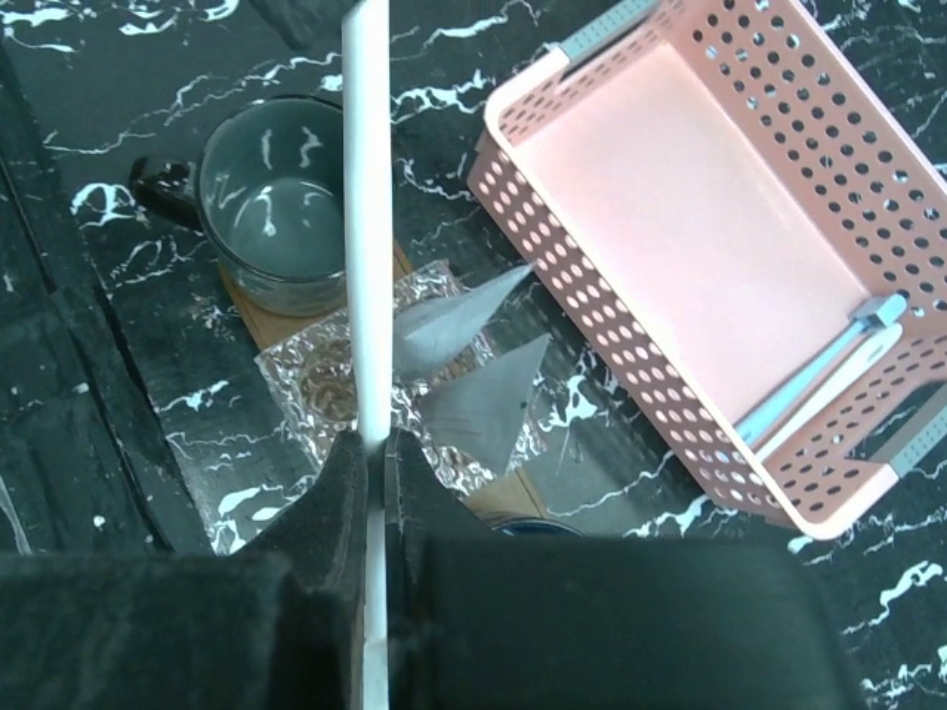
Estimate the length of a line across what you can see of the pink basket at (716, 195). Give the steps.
Actual size ~ 21.5 cm
Edge pixels: (606, 361), (899, 127)
Size in the image = sqrt((899 - 606)**2 + (361 - 127)**2) = 375 px
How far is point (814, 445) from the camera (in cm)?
39.7
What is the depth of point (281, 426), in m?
0.38
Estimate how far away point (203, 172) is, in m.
0.28
